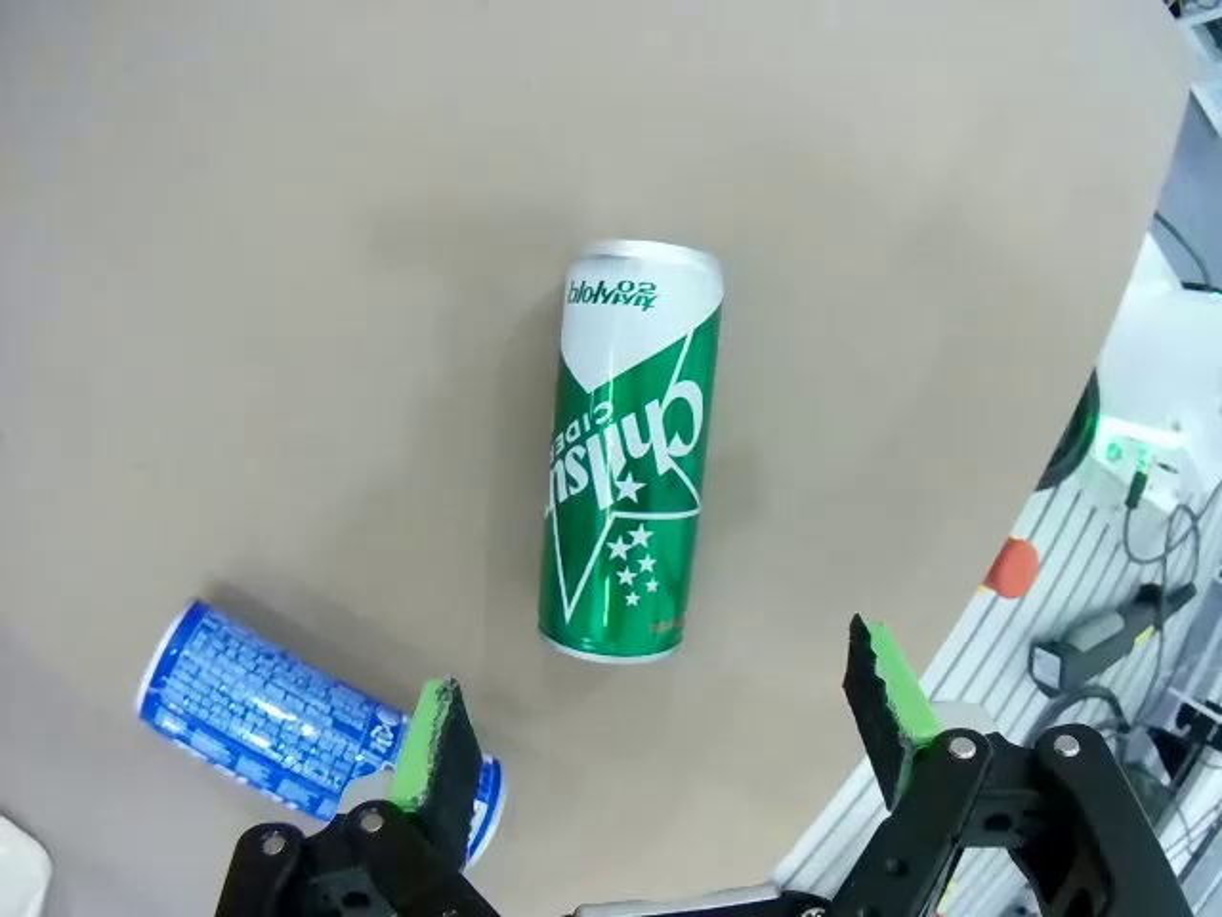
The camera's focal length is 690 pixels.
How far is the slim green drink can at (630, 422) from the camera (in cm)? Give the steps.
Physical size ≈ 13.3 cm
Edges: (605, 662), (649, 242)
Size in the image = sqrt((649 - 605)^2 + (662 - 242)^2) = 422 px
Distance from the camera = focal length * physical size / size in the image = 690 * 13.3 / 422 = 21.7 cm
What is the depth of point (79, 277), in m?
0.20
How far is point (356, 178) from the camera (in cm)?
22.4
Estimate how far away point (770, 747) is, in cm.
29.7
